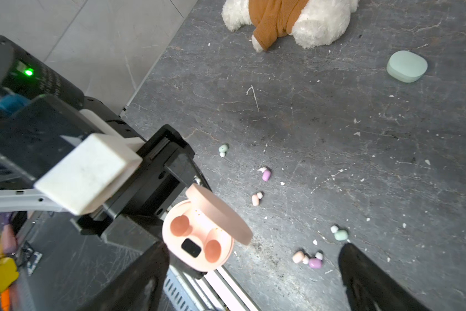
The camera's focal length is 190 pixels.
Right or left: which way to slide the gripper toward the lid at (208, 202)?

Left.

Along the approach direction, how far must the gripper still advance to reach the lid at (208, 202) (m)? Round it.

0.04 m.

